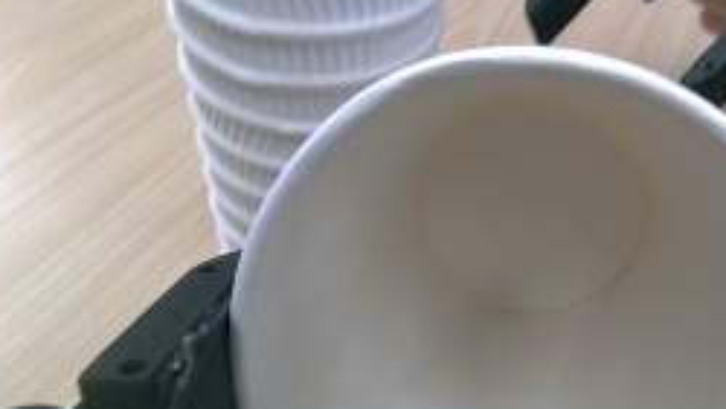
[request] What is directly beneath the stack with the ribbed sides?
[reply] A light wood-grain surface
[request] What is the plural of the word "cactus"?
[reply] The plural of "cactus" is "cacti" or "cactuses".
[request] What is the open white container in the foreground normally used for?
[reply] It is normally used for holding a drink.
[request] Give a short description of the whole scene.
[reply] A white cup is seen from above its open rim, showing its empty inside, with black gripper parts around it. Behind it is a stack of white ribbed cups on a pale wood-grain surface.
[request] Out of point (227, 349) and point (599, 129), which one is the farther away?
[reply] point (599, 129)
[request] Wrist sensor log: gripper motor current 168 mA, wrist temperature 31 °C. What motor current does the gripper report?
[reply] The gripper reports a motor current of 168 mA.
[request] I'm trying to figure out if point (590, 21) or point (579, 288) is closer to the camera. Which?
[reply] point (579, 288)
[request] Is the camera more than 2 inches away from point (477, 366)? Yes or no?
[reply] Yes.
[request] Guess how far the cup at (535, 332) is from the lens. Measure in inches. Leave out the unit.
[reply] 5
